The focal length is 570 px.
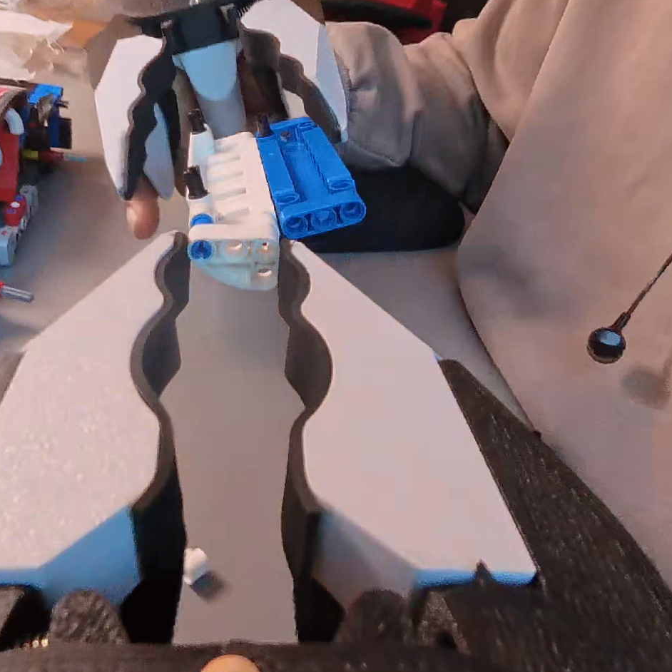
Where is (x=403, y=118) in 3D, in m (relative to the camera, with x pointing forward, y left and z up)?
(0.372, -0.038, 0.140)

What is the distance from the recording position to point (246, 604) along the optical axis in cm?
18.4

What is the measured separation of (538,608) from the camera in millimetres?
67

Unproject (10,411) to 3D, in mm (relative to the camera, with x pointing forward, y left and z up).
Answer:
(77, 48, -11)

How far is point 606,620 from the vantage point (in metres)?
0.07

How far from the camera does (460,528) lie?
0.07 meters

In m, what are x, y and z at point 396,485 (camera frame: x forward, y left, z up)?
(0.078, -0.006, -0.019)

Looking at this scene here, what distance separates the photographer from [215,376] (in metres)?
0.26

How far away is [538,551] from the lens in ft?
0.24

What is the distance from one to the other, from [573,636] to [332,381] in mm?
43

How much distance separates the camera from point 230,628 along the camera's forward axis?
0.579 feet

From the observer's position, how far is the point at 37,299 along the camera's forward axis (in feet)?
0.87

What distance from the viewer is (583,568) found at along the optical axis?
7.2 centimetres
